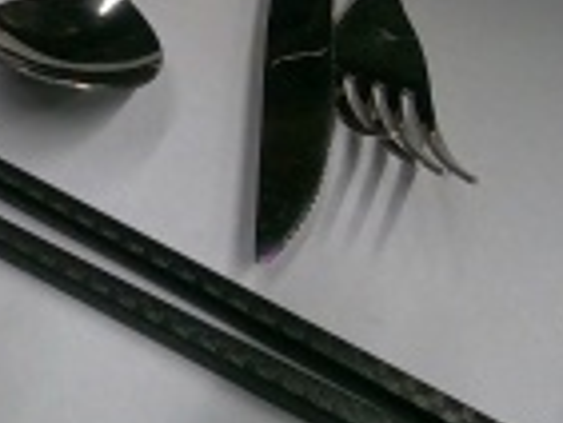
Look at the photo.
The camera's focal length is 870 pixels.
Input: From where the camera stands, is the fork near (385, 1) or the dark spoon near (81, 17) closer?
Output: the dark spoon
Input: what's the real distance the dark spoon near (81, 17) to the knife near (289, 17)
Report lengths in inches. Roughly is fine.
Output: roughly 2 in
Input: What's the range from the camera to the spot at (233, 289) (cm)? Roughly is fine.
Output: roughly 15 cm
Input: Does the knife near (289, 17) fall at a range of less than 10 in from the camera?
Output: yes
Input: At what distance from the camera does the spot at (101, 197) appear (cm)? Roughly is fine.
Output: roughly 16 cm
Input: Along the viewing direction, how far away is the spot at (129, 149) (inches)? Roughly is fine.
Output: roughly 7 in
